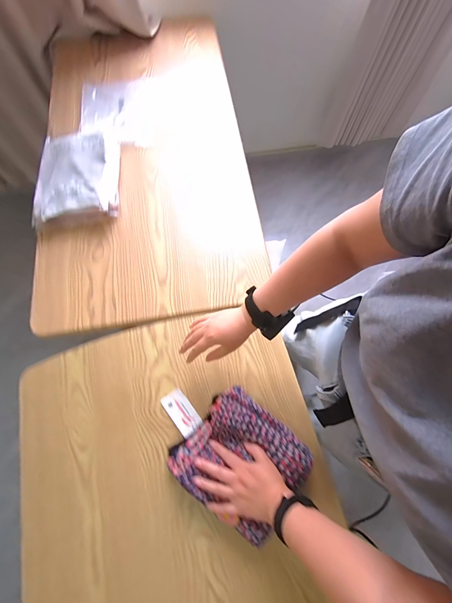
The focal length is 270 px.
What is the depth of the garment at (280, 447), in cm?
50.1
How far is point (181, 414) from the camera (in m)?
0.561
